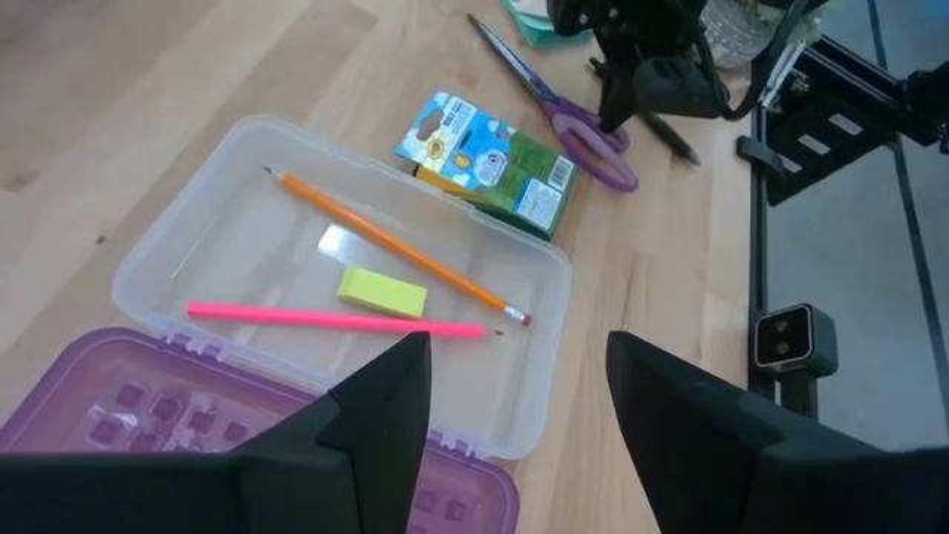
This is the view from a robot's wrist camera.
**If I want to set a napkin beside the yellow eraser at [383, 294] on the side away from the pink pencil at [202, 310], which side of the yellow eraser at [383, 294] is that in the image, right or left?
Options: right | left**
right

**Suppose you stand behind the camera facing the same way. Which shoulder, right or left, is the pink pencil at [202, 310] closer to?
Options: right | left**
left

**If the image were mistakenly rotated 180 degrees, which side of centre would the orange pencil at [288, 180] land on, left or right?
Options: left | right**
right

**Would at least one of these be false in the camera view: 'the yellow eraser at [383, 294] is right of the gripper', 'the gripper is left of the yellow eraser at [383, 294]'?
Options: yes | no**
yes

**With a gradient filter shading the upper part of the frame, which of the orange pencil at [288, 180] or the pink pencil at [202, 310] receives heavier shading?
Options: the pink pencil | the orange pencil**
the orange pencil

